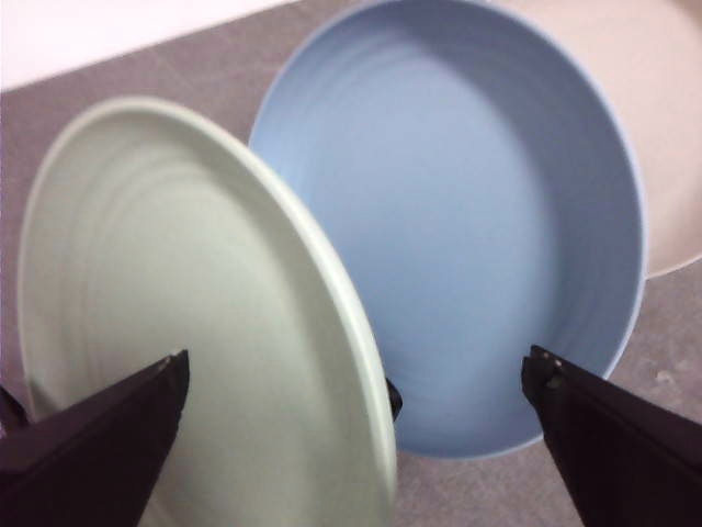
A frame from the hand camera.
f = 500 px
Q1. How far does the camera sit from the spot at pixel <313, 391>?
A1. Around 0.156 metres.

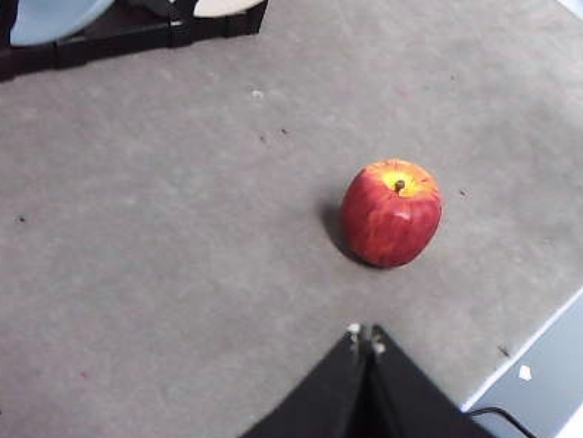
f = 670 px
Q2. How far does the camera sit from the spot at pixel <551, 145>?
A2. Around 0.683 metres.

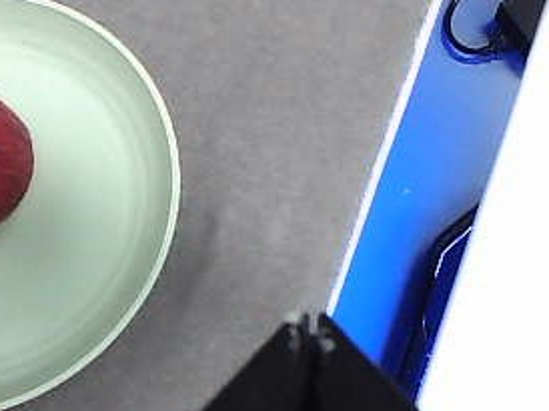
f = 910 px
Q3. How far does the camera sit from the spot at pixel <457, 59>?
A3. Around 1.232 metres.

